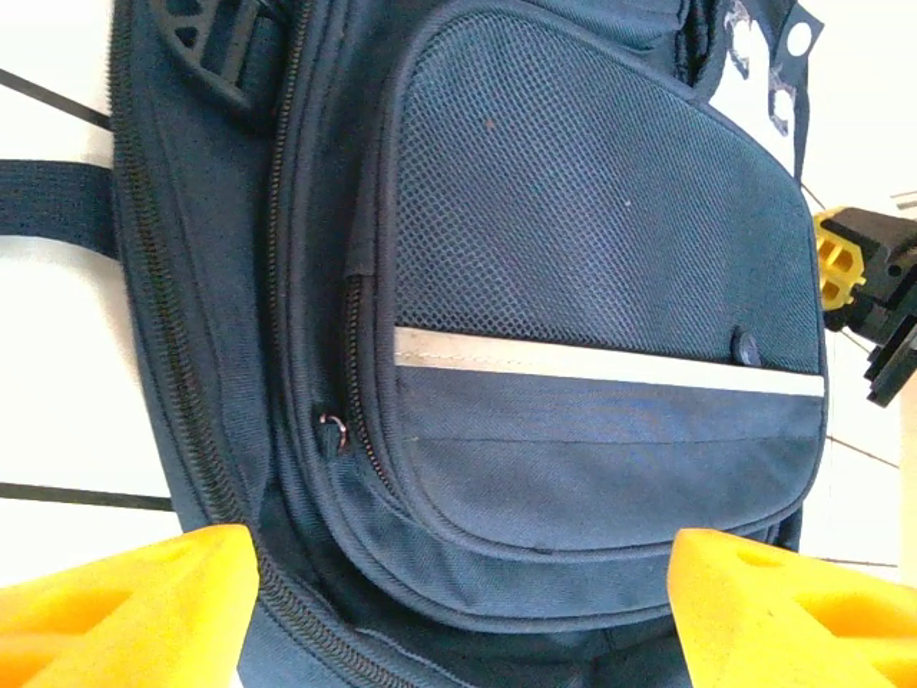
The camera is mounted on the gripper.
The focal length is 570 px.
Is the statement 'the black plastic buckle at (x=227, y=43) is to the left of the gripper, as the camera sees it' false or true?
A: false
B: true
B

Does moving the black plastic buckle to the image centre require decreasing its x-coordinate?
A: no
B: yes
A

